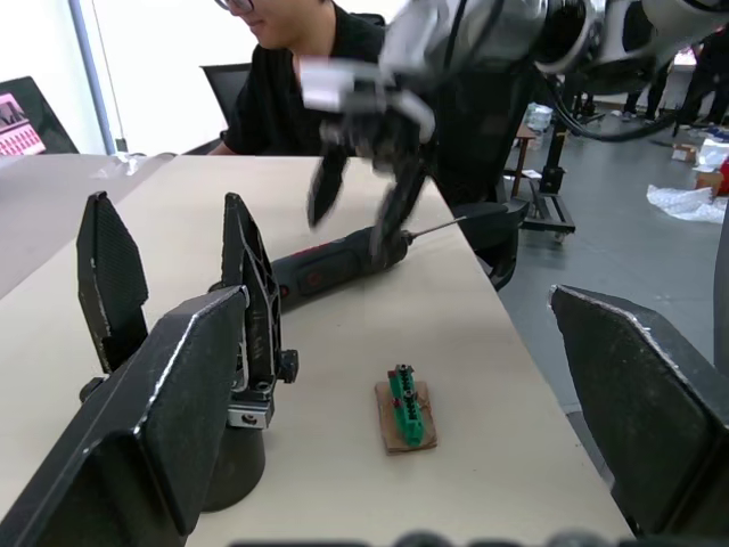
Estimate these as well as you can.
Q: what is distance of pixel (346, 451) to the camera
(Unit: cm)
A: 22.9 cm.
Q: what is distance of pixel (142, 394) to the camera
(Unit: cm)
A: 6.1 cm.
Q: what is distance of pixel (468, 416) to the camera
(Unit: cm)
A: 24.9 cm.
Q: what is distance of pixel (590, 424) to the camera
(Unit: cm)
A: 8.4 cm.
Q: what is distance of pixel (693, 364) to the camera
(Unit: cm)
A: 6.5 cm.
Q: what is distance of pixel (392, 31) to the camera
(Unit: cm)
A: 30.9 cm.
